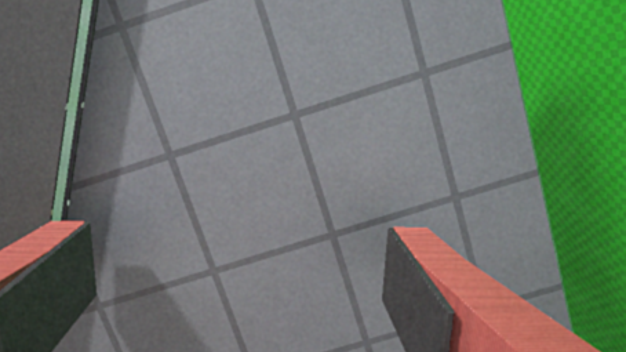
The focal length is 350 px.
pixel (401, 211) side relative to gripper (left/right):
right
fingertips → pixel (277, 44):
6.5 cm
camera range to pixel (102, 331):
11.9 cm
L/R of pixel (102, 331) w.r.t. gripper:
left
vertical error from the gripper axis to pixel (102, 331), wrist view:
down: 3.2 cm
